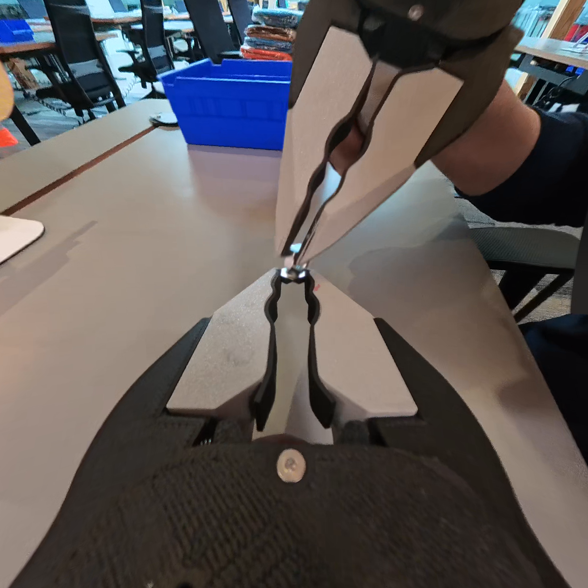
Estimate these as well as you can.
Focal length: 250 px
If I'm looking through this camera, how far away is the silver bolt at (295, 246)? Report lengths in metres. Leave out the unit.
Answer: 0.117
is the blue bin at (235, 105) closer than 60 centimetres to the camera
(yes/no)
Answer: yes
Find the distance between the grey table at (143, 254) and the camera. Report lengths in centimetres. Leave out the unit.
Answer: 27.1
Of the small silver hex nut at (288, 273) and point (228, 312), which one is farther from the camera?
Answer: small silver hex nut at (288, 273)
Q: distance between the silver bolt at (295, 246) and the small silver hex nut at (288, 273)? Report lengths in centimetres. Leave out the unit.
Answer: 1.6
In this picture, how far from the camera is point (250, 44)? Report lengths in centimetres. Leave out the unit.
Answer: 139.5
